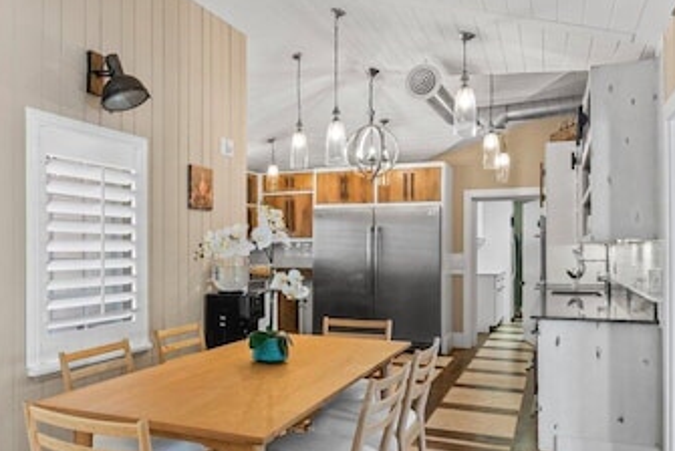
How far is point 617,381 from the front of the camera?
12.4 ft

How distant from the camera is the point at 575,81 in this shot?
6.37 meters

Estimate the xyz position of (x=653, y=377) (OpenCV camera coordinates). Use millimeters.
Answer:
(1696, 838, 3726)

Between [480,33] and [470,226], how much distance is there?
431 cm

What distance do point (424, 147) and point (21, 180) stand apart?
6.02 m

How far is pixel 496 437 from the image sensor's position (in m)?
4.34

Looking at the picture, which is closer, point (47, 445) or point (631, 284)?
point (47, 445)

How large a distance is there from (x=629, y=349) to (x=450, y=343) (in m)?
4.38

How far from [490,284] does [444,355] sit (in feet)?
8.14

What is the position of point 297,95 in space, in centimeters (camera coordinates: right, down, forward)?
(-43, -129, 637)

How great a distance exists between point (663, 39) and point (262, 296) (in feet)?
9.12

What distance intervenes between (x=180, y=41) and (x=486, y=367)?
183 inches

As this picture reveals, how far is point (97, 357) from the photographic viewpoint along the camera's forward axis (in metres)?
3.03

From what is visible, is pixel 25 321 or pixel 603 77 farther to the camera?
pixel 603 77

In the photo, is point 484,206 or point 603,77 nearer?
point 603,77

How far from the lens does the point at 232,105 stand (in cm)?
469

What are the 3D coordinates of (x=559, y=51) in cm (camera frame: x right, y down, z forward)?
(145, -116, 456)

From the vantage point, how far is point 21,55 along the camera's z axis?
275cm

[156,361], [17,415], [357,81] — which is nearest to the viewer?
[17,415]

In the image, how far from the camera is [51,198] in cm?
290

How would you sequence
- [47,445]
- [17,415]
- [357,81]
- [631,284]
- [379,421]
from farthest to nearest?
[357,81] > [631,284] > [17,415] > [379,421] > [47,445]

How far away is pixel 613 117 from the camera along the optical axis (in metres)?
3.94

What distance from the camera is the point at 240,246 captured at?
2.96 metres
